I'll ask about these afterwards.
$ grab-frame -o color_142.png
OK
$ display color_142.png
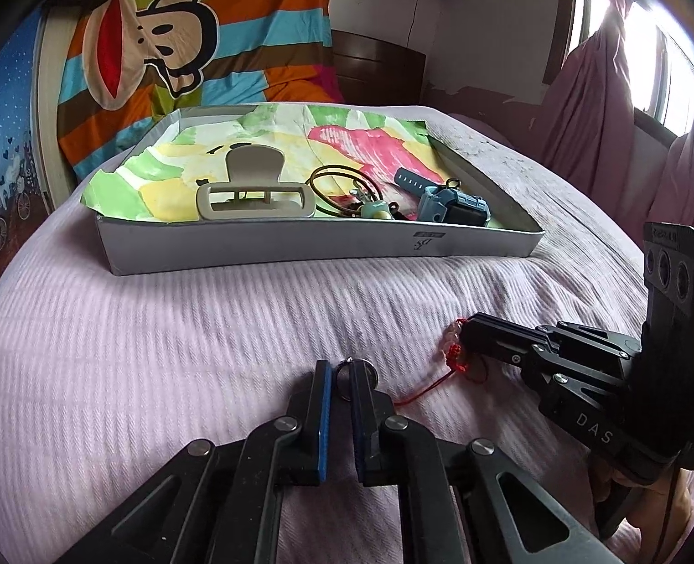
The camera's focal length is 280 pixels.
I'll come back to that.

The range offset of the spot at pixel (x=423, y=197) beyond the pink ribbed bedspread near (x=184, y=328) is 0.095 metres.
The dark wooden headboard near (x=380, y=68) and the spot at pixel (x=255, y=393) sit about 1.761 metres from each other.
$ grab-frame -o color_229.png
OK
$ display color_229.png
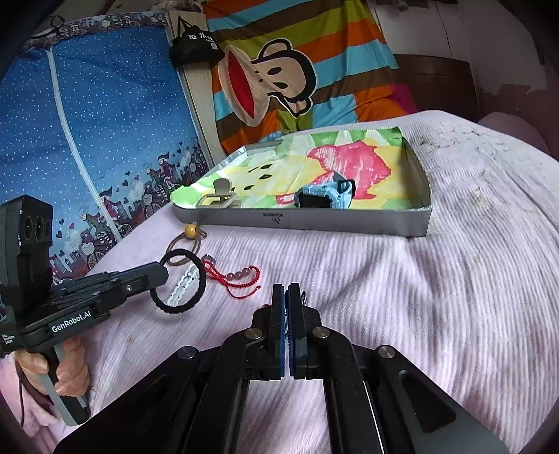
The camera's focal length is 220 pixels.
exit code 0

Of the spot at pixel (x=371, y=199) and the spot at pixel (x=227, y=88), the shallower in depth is the spot at pixel (x=371, y=199).
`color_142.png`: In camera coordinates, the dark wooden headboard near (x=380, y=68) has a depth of 1.273 metres.
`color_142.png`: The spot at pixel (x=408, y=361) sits 0.121 metres from the camera.
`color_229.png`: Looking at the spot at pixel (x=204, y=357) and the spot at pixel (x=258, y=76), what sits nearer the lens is the spot at pixel (x=204, y=357).
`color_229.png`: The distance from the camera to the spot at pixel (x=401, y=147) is 0.304 metres.
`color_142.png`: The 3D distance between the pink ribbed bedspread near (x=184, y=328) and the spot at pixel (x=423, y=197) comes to 0.175 metres.
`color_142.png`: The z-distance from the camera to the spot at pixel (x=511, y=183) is 0.328 metres.
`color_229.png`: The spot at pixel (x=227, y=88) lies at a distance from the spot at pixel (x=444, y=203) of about 1.509 metres.
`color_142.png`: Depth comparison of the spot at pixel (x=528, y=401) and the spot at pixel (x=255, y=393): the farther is the spot at pixel (x=528, y=401).
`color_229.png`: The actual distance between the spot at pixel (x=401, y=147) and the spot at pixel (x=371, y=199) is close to 0.156 metres.
